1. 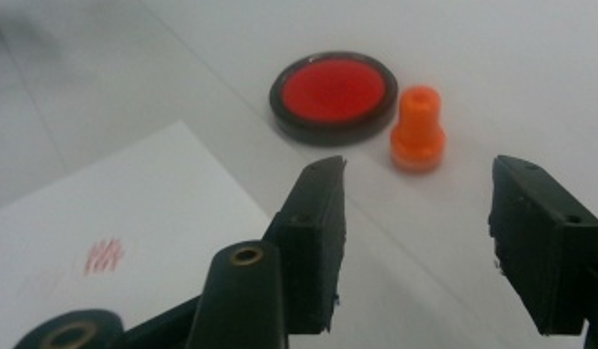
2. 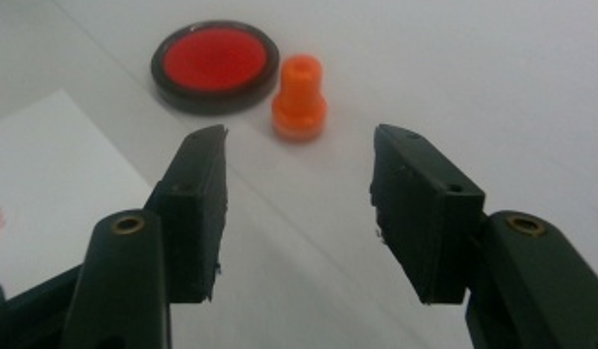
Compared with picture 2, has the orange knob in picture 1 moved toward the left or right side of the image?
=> Right.
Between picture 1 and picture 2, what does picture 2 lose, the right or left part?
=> Left.
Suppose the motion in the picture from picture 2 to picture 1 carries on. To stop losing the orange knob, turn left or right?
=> Right.
